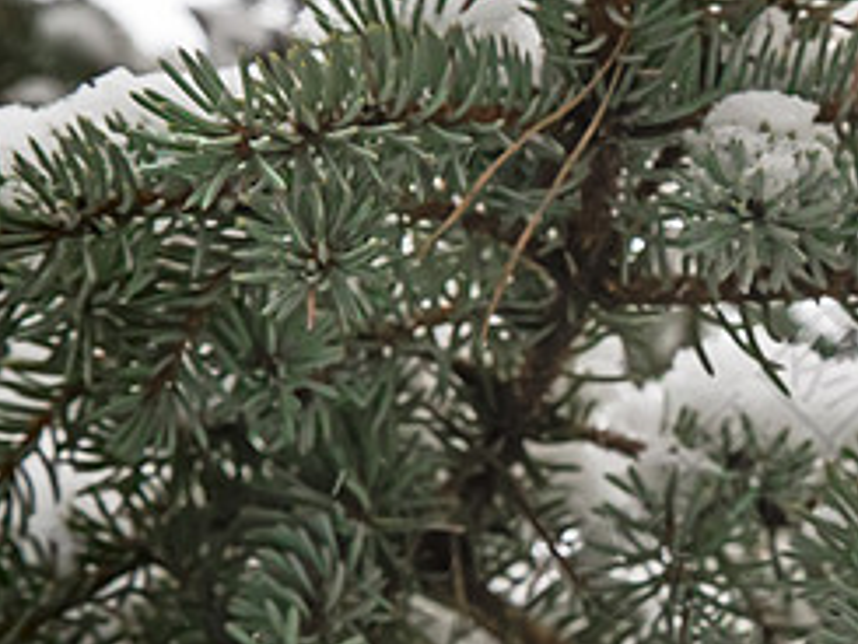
What's the depth of the brown twig seen at (x=551, y=197) in this frame, in cm? Round it. Say it as you would aloud. Forty-five centimetres
is the spot at (x=169, y=638) further away than 33 centimetres from cam
Answer yes or no. Yes
Is the spot at (x=92, y=222) further back in the scene than the spot at (x=159, y=523)? Answer yes or no. No
How far apart are the spot at (x=92, y=222) and the brown twig seen at (x=551, y=197) in real space, point to point, in cm? Round it. Say it as you would aloud. Nine centimetres
Distance between the spot at (x=414, y=138) and the spot at (x=169, y=638) please
I need it in cm. Round it. Say it as you would aloud. Fifteen centimetres
